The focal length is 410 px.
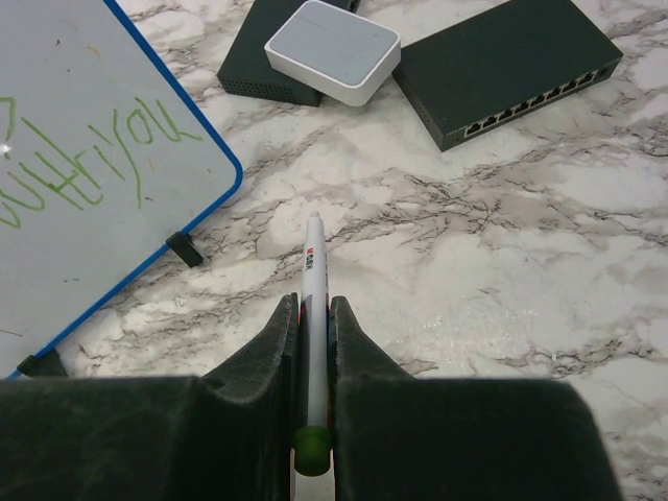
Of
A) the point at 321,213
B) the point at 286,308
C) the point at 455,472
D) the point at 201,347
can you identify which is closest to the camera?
the point at 455,472

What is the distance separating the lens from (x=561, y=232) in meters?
0.306

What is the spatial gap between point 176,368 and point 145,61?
8.71 inches

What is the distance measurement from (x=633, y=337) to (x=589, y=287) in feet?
0.136

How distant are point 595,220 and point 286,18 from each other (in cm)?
33.1

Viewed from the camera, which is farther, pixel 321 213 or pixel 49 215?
pixel 321 213

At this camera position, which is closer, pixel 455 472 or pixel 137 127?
pixel 455 472

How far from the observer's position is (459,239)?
316mm

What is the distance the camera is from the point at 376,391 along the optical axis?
1.34 inches

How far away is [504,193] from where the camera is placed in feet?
1.062

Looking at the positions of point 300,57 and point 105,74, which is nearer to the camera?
point 105,74

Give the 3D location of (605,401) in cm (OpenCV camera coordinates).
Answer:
(17.4, 9.6, 26.2)

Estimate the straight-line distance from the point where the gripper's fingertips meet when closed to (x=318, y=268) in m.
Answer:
0.018

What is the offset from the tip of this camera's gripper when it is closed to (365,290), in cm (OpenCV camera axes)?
(2.8, 0.9, 16.5)

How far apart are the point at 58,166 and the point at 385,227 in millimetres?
233

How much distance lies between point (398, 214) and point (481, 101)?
4.46 inches

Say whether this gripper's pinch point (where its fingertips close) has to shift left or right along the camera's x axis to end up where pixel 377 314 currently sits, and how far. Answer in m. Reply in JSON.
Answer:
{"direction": "right", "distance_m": 0.036}

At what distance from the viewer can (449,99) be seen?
13.13 inches

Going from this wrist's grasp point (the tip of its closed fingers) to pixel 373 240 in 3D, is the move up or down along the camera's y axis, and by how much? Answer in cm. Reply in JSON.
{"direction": "up", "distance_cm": 3.0}

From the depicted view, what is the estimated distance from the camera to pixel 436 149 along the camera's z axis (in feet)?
1.140

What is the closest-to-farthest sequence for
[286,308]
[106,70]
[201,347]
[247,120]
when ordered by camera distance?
1. [286,308]
2. [106,70]
3. [201,347]
4. [247,120]

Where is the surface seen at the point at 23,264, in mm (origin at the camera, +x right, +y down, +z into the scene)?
(-218, 8, 281)

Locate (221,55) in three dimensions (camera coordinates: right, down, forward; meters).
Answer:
(-0.122, -0.209, 0.429)

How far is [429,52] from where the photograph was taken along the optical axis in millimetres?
353

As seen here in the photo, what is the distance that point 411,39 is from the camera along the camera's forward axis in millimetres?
396

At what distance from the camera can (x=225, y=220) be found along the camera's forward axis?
1.167ft

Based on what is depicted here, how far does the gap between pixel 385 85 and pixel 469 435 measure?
1.279ft
